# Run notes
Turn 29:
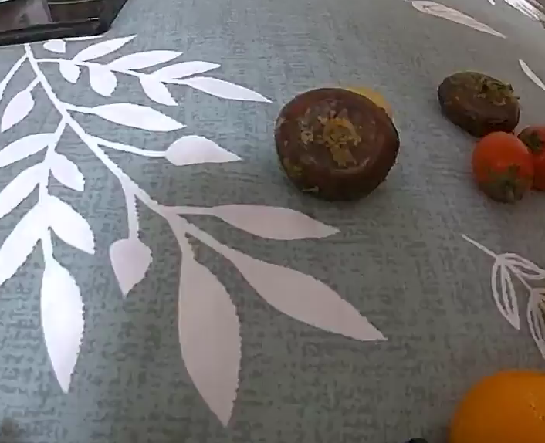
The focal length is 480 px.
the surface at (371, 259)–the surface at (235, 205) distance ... 5cm
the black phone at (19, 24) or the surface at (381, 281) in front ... the surface at (381, 281)
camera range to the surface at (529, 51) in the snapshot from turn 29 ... 31cm
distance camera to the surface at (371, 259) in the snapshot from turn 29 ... 15cm
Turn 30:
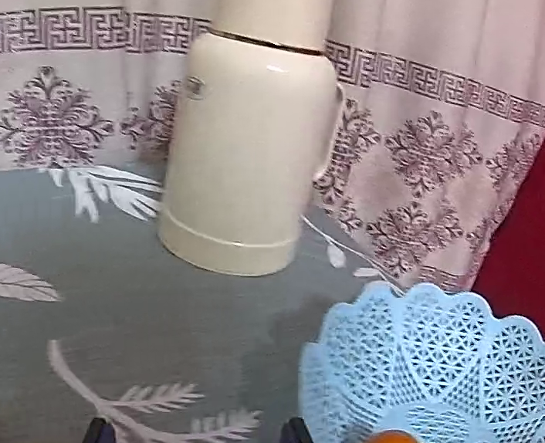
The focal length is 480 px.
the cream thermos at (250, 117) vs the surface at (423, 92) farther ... the surface at (423, 92)
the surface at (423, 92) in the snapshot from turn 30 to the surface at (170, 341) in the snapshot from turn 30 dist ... 62cm
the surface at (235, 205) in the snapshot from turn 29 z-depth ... 16cm
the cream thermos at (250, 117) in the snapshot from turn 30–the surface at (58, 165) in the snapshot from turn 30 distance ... 31cm
